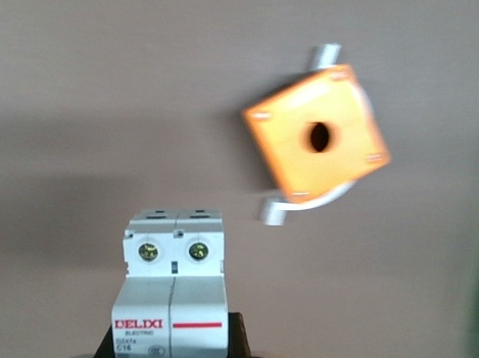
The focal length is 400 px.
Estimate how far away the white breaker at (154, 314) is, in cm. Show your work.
Real size ≈ 3.8 cm
Endpoints: (112, 316), (226, 313)
Size in the image = √((226 − 112)² + (316 − 313)²) = 114 px
Depth = focal length × real size / size in the image = 400 × 3.8 / 114 = 13.3 cm
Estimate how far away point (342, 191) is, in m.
0.344
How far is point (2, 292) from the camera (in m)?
0.355
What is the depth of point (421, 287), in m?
0.366
